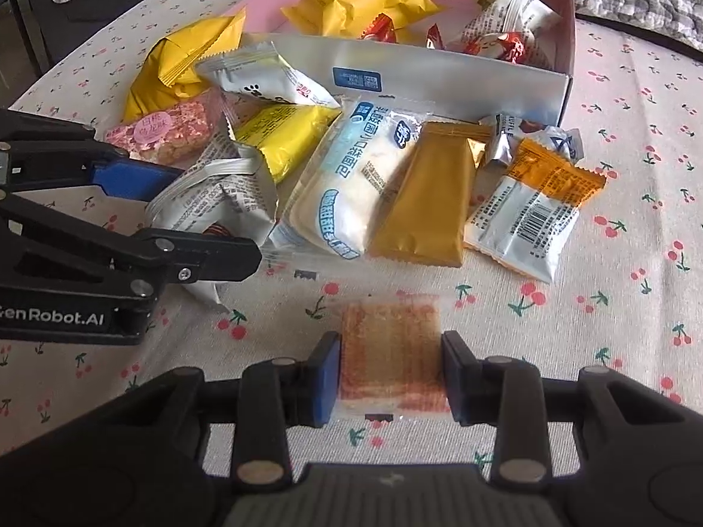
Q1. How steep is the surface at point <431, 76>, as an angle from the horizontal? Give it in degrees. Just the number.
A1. 88

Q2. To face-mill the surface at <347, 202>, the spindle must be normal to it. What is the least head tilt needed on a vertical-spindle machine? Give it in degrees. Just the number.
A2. 47

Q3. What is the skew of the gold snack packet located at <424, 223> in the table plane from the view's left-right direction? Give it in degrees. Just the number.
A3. 70

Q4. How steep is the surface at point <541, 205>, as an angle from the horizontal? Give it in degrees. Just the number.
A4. 3

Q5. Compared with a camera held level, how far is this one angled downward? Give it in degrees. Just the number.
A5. 54

